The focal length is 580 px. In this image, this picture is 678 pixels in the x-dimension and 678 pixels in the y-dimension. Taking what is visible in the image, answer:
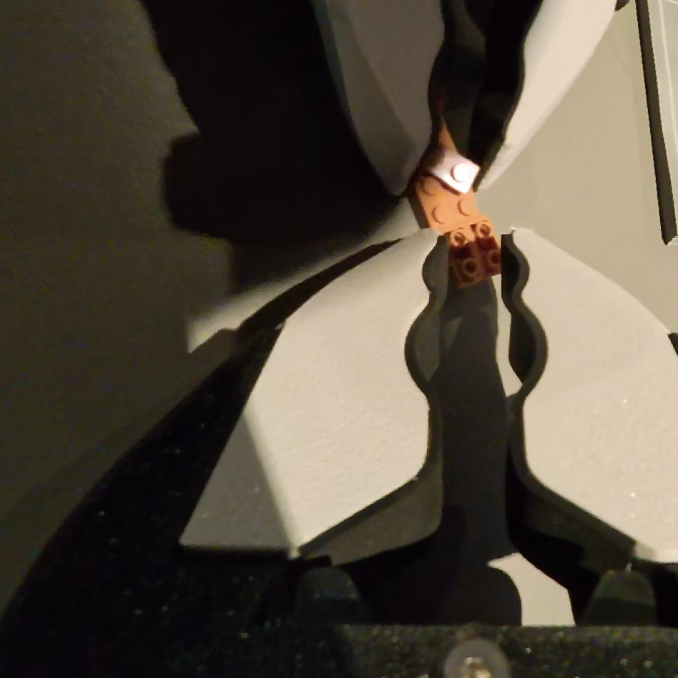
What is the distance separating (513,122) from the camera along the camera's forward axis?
0.427 feet

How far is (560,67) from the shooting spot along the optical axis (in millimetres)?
124

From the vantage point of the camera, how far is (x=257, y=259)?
14.4 centimetres

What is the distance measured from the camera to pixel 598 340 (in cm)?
8.6

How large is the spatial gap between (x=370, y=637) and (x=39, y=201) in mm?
118

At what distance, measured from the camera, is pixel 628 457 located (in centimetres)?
6.9

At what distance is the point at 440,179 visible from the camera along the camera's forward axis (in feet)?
0.48

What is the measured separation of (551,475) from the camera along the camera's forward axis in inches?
2.74

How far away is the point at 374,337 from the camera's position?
9.4 centimetres

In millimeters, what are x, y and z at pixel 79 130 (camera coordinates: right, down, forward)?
(-54, -47, 140)

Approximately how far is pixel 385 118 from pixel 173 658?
0.340 feet

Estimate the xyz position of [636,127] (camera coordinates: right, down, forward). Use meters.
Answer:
(0.101, -0.072, 0.172)

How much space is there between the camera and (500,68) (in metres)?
0.13

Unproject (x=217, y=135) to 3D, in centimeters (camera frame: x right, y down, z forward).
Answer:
(-2.7, -5.0, 14.6)
